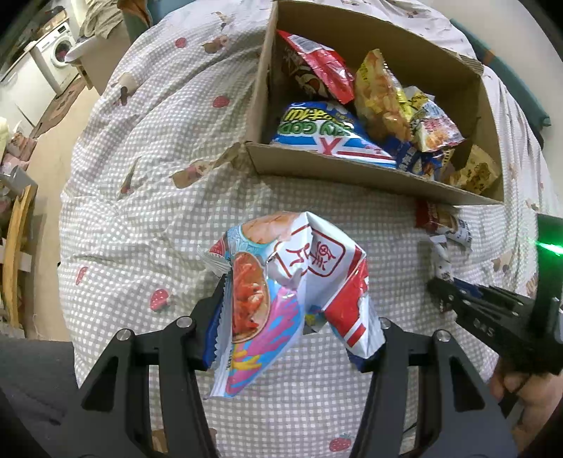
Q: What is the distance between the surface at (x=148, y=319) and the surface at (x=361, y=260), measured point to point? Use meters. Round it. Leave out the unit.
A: 0.19
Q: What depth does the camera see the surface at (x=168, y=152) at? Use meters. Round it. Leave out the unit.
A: 0.21
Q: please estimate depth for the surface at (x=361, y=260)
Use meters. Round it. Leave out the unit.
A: 0.08
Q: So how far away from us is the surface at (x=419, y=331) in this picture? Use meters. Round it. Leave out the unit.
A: 0.18
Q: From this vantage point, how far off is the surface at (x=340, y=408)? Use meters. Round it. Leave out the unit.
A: 0.14
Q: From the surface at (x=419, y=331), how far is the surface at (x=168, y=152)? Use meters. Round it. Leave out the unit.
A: 0.34
